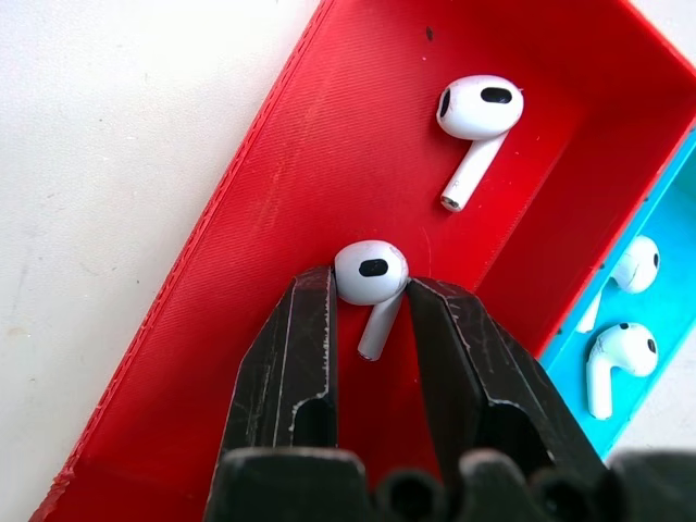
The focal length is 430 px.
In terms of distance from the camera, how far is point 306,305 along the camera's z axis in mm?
77

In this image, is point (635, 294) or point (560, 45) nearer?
point (560, 45)

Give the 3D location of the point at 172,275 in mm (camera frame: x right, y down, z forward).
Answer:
(-38, 3, 95)

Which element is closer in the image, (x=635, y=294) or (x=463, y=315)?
(x=463, y=315)

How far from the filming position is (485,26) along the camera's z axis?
0.10 meters

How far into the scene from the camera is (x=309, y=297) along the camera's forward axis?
7.9 cm

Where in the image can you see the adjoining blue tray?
(674, 195)

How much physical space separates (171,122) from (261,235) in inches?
1.24

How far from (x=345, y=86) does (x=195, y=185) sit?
4.1 cm

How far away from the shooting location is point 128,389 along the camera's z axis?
0.325ft

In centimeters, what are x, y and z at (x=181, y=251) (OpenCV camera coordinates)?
(-3.6, -0.2, 9.5)

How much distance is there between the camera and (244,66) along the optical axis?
9.4cm

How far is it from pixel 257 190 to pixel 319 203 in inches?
0.58

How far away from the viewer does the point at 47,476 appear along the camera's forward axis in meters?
0.10

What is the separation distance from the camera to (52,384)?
0.10 metres

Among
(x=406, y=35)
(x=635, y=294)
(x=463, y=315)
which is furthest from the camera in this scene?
(x=635, y=294)

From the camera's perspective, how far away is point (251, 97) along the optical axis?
0.10 metres

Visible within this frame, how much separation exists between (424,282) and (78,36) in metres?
0.09

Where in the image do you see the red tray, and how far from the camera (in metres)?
[272, 164], 0.097 metres
